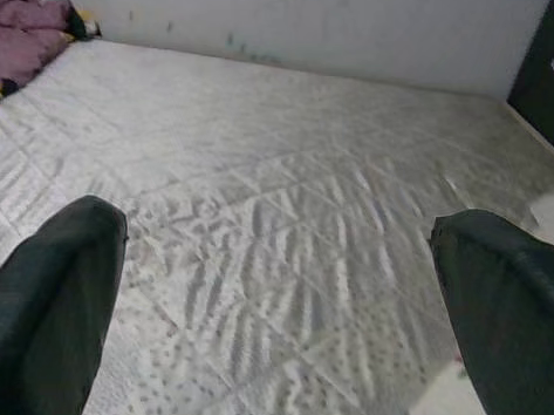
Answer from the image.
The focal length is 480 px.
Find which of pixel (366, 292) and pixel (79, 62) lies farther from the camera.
pixel (79, 62)
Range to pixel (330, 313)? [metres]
~0.615 meters
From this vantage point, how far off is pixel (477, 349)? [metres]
~0.089 meters
